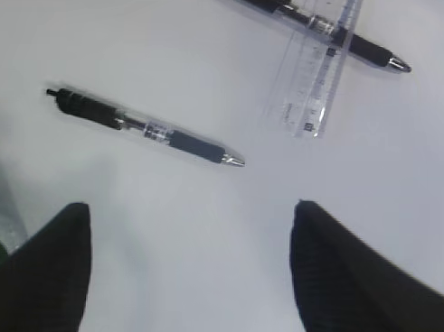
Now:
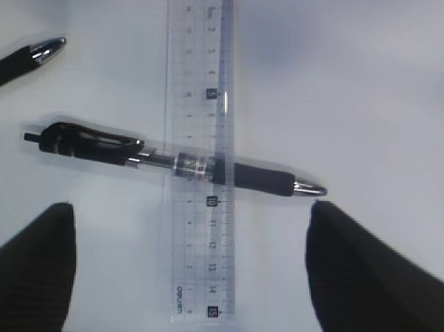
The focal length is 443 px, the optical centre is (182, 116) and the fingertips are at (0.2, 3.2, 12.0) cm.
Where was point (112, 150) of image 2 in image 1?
out of view
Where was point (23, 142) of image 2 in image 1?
out of view
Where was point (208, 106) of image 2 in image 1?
out of view
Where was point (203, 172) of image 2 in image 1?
[329, 31]
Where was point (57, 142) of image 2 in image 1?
out of view
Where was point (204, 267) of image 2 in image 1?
[312, 95]
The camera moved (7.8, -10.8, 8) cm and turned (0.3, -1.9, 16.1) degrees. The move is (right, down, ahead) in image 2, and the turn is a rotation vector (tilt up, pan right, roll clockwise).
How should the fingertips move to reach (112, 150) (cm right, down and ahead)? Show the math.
Match in image 1: out of view, so can't triangulate
Depth by eye ≈ 21.2 cm
Right of the camera = (x - centre x) · depth / focal length = (112 - 182) · 21.2 / 443 = -3.3 cm
Down from the camera = (y - centre y) · depth / focal length = (150 - 116) · 21.2 / 443 = 1.6 cm
Offset = (right, down, depth) - fingertips = (-3.3, 1.6, 21.2) - (0.2, 3.2, 12.0) = (-3.5, -1.6, 9.2) cm
Between the fingers? no
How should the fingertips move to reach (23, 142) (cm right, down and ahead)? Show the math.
Match in image 1: out of view, so can't triangulate
Depth by eye ≈ 22.2 cm
Right of the camera = (x - centre x) · depth / focal length = (23 - 182) · 22.2 / 443 = -8.0 cm
Down from the camera = (y - centre y) · depth / focal length = (142 - 116) · 22.2 / 443 = 1.3 cm
Offset = (right, down, depth) - fingertips = (-8.0, 1.3, 22.2) - (0.2, 3.2, 12.0) = (-8.2, -1.9, 10.2) cm
Between the fingers? no
